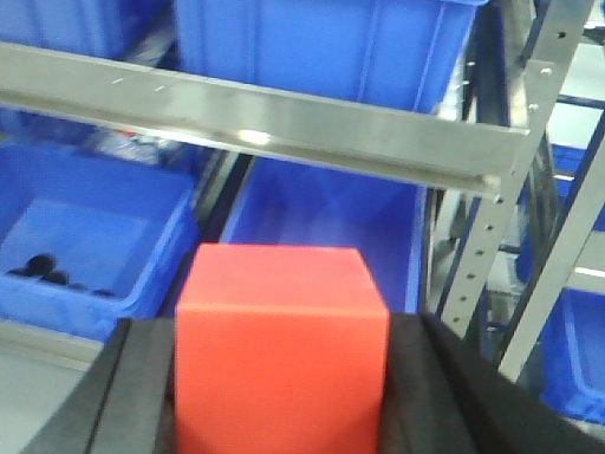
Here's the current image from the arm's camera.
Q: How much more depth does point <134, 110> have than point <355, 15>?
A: approximately 103 mm
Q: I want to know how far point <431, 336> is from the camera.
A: approximately 110 mm
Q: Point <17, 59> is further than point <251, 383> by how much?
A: approximately 624 mm
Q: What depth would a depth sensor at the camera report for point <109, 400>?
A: approximately 86 mm
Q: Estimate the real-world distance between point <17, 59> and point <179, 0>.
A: approximately 233 mm
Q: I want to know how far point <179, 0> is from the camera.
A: approximately 658 mm
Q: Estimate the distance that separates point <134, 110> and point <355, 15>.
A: approximately 304 mm
